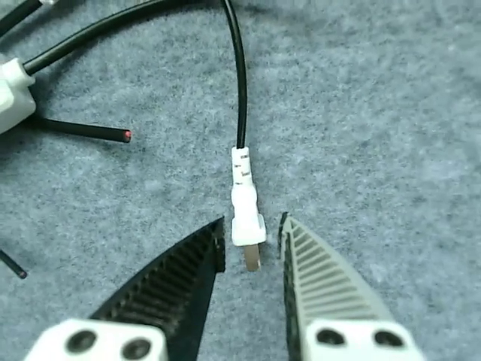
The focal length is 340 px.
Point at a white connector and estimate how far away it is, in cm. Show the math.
Position in the image: (11, 90)
Opposite edges: (18, 58), (18, 123)
Apparent size = 123 - 58 = 65 px
Physical size: about 2.8 cm
Depth = focal length * physical size / apparent size = 340 * 2.8 / 65 = 14.6 cm
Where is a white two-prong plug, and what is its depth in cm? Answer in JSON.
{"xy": [247, 221], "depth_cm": 14.4}
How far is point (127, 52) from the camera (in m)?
0.145
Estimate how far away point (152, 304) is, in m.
0.087
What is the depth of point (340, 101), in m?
0.140
